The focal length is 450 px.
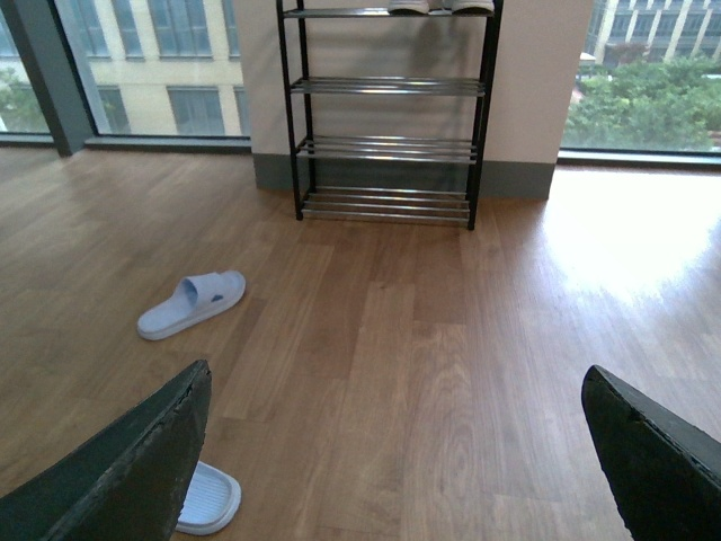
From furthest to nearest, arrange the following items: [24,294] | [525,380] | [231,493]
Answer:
[24,294] > [525,380] > [231,493]

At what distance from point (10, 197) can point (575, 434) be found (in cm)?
176.6

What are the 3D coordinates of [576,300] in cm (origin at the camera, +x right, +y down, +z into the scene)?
(47.7, 5.4, 99.0)

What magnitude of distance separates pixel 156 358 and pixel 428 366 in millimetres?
507

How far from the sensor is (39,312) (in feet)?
3.138

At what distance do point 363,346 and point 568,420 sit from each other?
1.220 feet

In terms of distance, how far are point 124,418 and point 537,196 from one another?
1.507 metres

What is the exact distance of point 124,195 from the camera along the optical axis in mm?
1493

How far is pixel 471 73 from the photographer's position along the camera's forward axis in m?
1.237

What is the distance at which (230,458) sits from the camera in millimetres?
661

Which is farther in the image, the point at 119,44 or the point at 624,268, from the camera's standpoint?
the point at 119,44

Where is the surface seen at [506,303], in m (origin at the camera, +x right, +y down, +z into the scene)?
(0.318, 0.061, 0.980)

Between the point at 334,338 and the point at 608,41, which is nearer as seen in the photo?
the point at 334,338

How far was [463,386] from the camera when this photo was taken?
2.540ft

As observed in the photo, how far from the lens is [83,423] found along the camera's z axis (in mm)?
718

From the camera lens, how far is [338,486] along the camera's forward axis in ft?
2.052

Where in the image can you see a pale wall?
[541, 91]

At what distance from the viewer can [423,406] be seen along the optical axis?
0.739 metres
